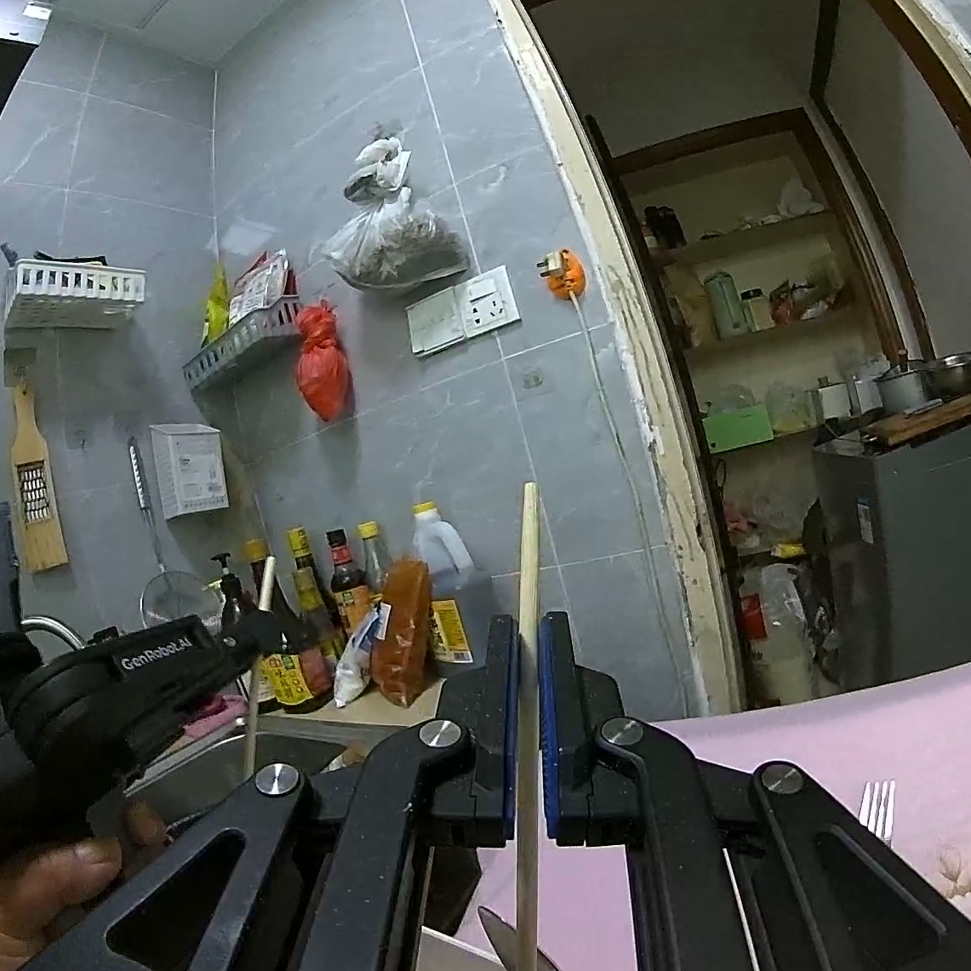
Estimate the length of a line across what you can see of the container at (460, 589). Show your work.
True size ≈ 8.2 cm
Edges: (431, 589), (490, 578)
Size in the image = √((490 - 431)² + (589 - 578)²) = 60 px
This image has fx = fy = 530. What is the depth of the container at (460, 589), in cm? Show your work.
Depth = focal length · true size / size in the image = 530 · 8.2 / 60 = 72.4 cm
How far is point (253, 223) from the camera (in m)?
0.873
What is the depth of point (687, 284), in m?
1.784
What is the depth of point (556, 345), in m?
0.683
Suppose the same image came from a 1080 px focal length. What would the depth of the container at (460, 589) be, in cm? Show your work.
Depth = focal length · true size / size in the image = 1080 · 8.2 / 60 = 147.6 cm
